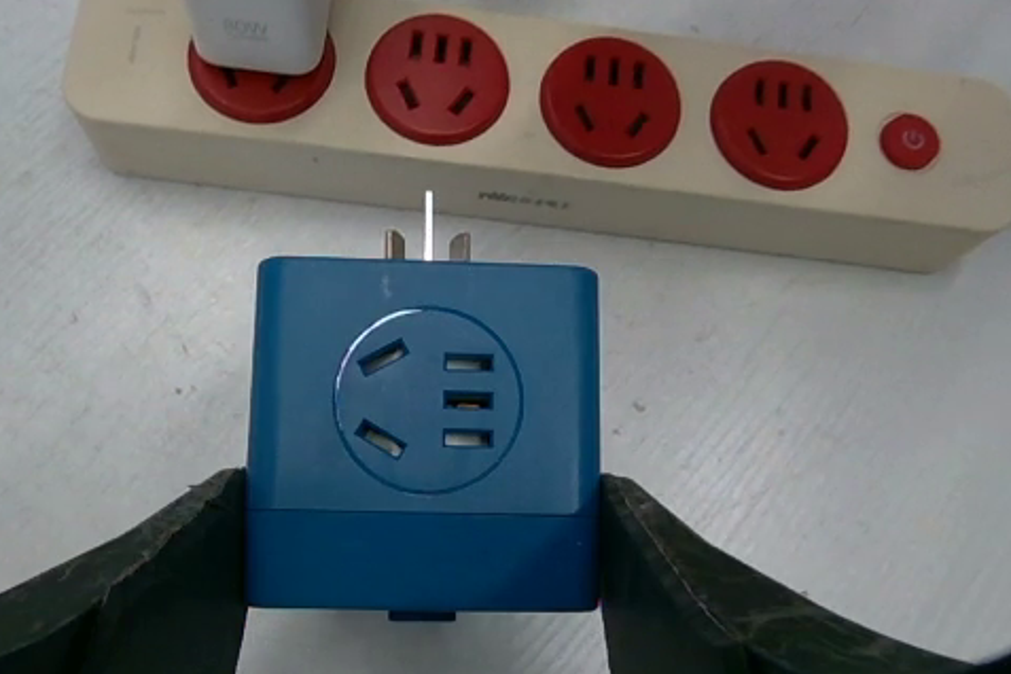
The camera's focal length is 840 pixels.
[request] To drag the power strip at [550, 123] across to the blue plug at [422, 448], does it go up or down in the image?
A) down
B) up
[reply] A) down
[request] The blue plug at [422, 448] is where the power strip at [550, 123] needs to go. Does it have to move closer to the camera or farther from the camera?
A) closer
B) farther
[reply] A) closer
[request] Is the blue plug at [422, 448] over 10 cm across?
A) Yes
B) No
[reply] B) No
